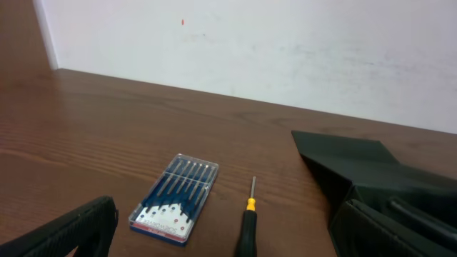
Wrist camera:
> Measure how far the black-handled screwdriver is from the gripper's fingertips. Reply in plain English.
The black-handled screwdriver is located 19.6 centimeters from the end effector's fingertips.
